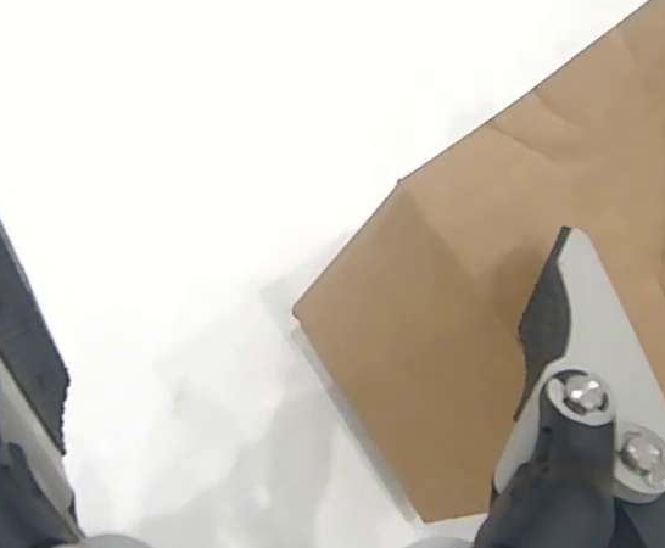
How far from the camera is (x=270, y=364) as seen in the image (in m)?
0.210

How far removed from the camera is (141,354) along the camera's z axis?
195mm

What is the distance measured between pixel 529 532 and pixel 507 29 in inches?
13.54

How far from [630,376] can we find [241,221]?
16.4 centimetres

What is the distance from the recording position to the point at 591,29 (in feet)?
1.264

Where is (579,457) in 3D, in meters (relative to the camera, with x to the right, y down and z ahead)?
(0.032, 0.024, 0.082)

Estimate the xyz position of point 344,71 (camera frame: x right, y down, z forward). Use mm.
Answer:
(7, -103, 291)

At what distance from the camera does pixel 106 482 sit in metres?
0.175

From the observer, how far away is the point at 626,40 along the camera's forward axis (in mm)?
142

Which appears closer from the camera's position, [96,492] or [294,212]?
[96,492]

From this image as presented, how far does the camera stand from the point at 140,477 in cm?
17.9

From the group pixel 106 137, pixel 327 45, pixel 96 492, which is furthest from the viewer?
pixel 327 45

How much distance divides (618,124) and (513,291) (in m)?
0.049

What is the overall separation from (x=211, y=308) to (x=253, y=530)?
73 mm

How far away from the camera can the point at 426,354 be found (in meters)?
0.156

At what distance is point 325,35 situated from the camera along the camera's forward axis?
299 millimetres

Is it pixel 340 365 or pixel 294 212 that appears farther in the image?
pixel 294 212

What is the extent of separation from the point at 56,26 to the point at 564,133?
0.221 metres

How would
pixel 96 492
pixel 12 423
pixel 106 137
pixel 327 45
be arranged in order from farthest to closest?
pixel 327 45, pixel 106 137, pixel 96 492, pixel 12 423

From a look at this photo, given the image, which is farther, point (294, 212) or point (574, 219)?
point (294, 212)

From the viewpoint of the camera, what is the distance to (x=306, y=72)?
0.282 meters

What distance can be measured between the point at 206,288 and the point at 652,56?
0.504 feet

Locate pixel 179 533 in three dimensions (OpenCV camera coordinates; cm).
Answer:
(-4.5, 7.7, 17.7)
